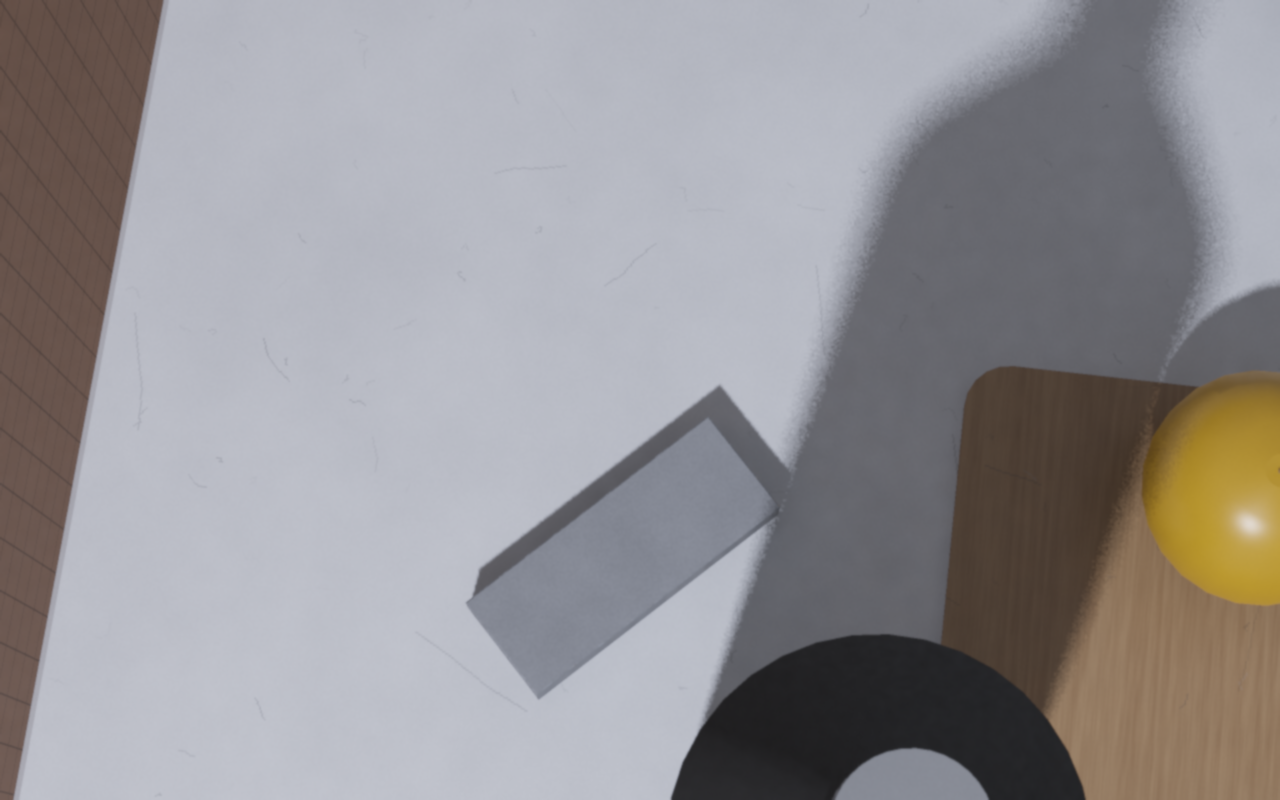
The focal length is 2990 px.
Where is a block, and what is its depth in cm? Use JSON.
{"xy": [623, 557], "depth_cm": 84.4}
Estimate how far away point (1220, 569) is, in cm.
81.4
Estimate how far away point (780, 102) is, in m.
0.886
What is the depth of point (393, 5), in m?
0.891
